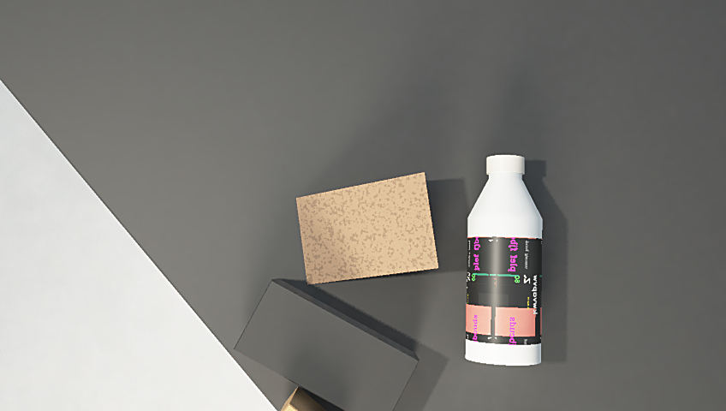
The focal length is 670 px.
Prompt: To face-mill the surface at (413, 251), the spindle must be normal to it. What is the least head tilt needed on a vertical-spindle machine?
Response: around 29°

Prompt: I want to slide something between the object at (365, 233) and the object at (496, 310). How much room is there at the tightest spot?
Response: around 2.6 cm

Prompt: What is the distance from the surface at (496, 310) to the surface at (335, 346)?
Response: around 12.7 cm

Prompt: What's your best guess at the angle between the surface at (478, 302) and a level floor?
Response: around 54°

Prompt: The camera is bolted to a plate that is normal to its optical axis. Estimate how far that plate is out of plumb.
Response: around 85°

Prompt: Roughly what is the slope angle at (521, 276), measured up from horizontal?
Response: around 16°

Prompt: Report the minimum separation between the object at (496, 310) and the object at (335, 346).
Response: around 3.8 cm

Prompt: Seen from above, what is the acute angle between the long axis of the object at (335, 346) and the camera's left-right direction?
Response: around 28°

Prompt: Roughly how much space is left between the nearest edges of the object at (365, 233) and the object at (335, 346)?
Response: around 0.7 cm

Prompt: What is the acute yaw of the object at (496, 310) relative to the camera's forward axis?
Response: around 1°

